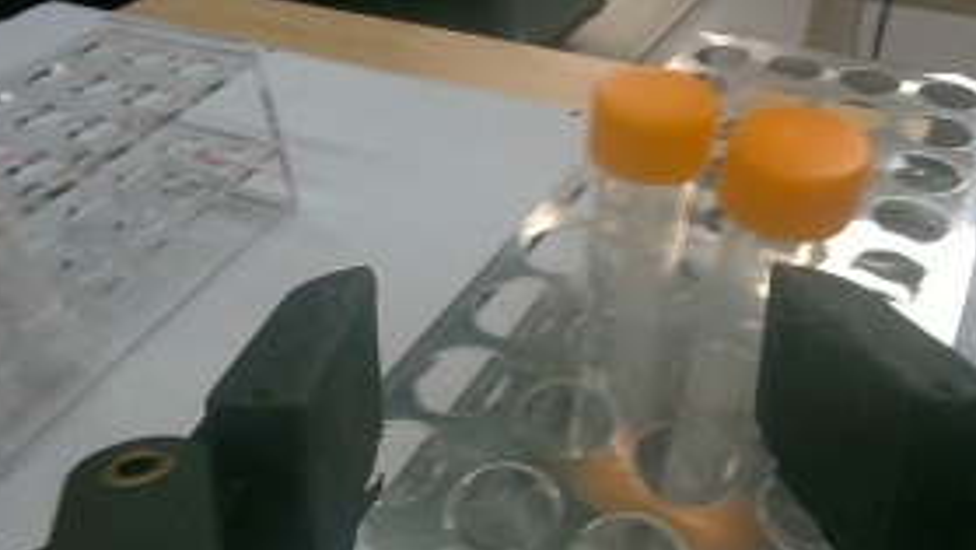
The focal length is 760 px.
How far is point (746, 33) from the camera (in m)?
2.126
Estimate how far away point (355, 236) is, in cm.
31.4
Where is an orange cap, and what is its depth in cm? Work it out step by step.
Position in the image: (655, 106)
Opposite edges: (593, 117), (711, 134)
Apparent span = sqrt((711 - 593)^2 + (134 - 117)^2) = 119 px
Physical span ≈ 1.9 cm
Depth = focal length * physical span / apparent span = 760 * 1.9 / 119 = 12.1 cm
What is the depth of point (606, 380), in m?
0.153
